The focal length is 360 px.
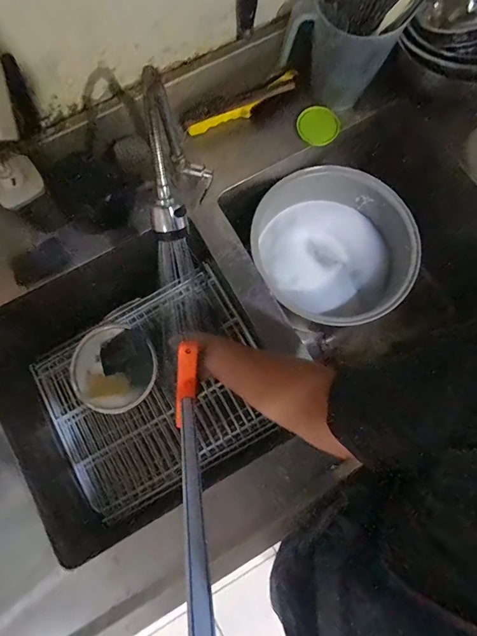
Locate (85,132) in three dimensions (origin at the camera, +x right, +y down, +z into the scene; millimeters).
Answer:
(-259, -314, 605)

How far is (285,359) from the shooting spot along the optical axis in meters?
0.583

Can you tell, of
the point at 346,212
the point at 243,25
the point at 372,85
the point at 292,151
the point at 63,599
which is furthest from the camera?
the point at 346,212

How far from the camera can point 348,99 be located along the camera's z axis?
2.231 ft

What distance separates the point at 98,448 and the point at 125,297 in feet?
1.105

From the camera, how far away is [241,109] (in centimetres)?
70.2

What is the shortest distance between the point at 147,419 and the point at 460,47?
91.8 cm

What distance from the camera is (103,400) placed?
69.6cm

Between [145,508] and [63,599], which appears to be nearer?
[63,599]

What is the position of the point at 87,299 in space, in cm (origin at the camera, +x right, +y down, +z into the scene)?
(-34.8, -4.2, 82.4)

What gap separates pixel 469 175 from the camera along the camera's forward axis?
0.724 m

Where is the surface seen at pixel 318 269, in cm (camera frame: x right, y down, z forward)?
(19.3, -11.6, 85.5)

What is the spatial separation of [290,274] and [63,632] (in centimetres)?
75.3

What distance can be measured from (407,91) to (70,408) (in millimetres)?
955

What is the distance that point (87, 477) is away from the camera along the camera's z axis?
2.422ft

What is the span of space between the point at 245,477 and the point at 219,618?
3.563ft

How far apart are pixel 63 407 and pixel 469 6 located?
44.65 inches

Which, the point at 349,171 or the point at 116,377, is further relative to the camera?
the point at 349,171

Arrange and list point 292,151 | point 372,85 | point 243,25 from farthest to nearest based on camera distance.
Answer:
point 292,151, point 372,85, point 243,25

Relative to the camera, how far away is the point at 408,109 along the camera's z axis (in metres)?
0.719

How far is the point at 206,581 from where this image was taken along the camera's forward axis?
12.85 inches

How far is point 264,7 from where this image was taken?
59.2 centimetres

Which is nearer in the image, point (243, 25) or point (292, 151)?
point (243, 25)
